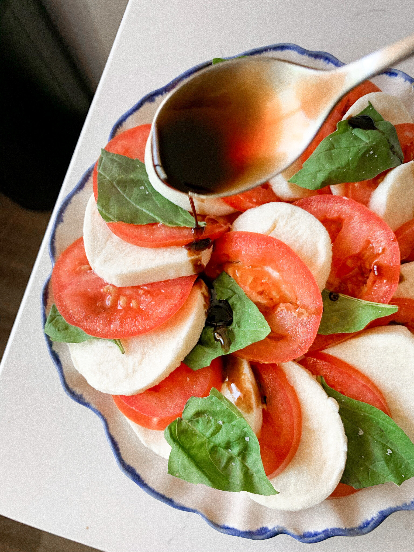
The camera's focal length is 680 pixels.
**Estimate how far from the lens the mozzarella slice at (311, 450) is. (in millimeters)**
336 mm

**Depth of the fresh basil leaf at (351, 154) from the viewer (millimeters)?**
331 mm

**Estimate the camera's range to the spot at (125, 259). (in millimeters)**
347 mm

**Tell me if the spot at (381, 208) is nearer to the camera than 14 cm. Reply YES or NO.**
NO

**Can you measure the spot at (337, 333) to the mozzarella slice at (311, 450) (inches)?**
2.3 in

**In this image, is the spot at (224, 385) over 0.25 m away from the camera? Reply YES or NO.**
YES

